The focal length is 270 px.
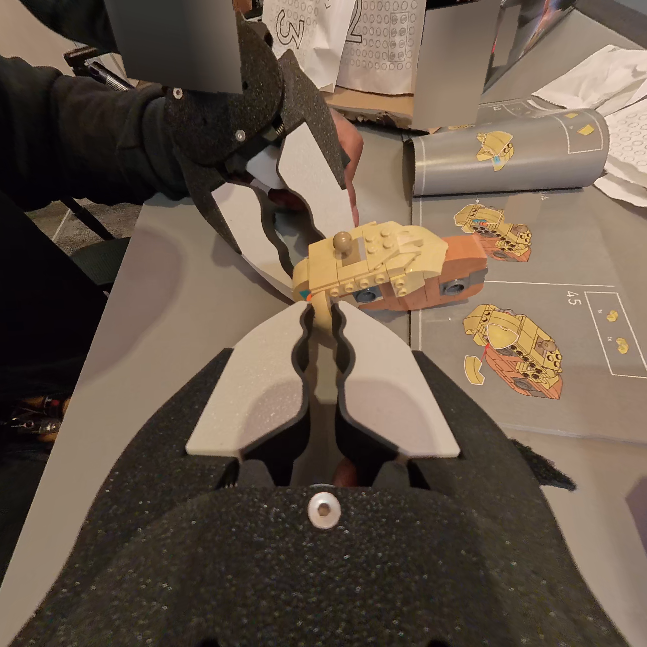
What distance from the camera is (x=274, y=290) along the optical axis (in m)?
0.214

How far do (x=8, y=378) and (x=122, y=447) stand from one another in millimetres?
110

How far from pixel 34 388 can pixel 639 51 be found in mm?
595

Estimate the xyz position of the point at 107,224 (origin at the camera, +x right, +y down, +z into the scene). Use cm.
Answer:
(-132.5, -60.8, 166.4)

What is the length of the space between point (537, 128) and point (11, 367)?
1.392 ft

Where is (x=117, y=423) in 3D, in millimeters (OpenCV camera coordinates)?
(-136, 66, 179)

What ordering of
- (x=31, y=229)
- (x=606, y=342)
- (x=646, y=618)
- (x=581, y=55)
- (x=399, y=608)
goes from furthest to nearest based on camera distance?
(x=581, y=55) → (x=31, y=229) → (x=606, y=342) → (x=646, y=618) → (x=399, y=608)

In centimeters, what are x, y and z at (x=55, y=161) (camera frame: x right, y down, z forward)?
(-27.7, -16.7, 28.0)

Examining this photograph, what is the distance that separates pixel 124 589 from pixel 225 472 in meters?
0.022

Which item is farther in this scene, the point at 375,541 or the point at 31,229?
the point at 31,229

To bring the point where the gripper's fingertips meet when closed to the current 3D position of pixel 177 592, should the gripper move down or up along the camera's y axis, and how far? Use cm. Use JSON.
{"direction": "down", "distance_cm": 4.9}

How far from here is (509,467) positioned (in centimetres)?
6.1

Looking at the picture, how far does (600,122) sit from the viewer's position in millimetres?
189

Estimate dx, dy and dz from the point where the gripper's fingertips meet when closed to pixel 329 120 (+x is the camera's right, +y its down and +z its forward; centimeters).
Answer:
(0.3, -10.0, 0.3)

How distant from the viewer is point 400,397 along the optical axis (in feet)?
0.253

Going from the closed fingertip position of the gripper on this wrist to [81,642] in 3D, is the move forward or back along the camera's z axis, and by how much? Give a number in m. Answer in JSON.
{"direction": "back", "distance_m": 0.108}

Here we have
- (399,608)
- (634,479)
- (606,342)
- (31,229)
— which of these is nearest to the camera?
(399,608)

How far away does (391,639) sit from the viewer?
3.7cm

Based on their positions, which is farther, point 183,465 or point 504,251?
point 504,251

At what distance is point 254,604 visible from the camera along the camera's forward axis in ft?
0.130

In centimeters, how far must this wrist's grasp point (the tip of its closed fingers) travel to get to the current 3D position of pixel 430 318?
8.0

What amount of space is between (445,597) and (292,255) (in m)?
0.216

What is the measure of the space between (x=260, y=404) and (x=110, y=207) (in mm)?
2317

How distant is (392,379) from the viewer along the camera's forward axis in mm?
83

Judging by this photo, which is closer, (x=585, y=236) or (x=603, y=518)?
(x=603, y=518)

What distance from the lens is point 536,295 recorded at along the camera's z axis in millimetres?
176

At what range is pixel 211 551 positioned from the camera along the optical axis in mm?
44
